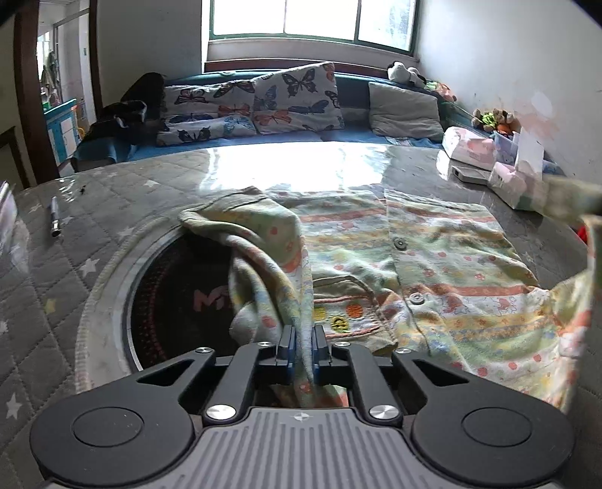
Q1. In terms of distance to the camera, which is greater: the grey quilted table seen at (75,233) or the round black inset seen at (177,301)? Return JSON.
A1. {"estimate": "grey quilted table"}

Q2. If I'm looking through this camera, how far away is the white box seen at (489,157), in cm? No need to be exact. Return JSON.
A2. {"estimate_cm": 49}

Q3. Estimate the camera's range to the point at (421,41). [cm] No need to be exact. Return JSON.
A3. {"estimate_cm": 205}

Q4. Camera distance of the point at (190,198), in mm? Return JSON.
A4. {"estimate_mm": 324}

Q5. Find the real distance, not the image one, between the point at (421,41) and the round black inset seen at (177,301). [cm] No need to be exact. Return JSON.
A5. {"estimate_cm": 331}

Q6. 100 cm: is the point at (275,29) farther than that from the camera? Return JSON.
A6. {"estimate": true}

